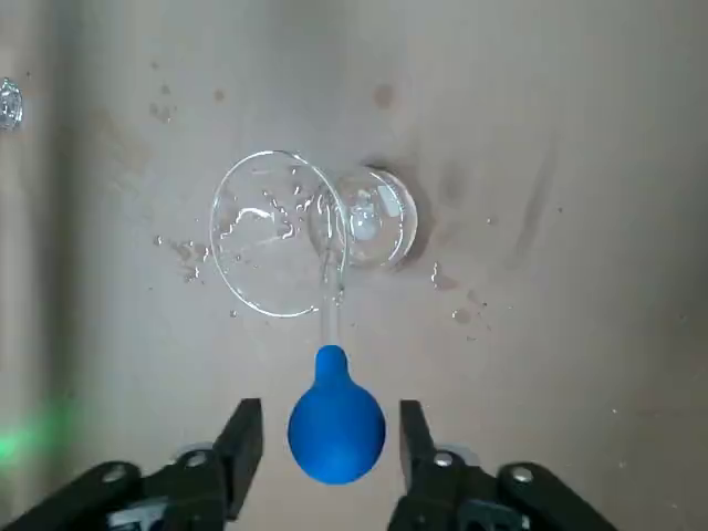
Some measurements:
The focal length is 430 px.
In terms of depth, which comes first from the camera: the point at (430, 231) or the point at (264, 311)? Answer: point at (430, 231)
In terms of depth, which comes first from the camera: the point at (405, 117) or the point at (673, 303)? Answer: point at (673, 303)
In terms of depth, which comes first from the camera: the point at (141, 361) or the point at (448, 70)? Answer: point at (448, 70)
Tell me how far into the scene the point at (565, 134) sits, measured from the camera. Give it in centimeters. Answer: 27.1
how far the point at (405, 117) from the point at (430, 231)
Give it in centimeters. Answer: 8.6
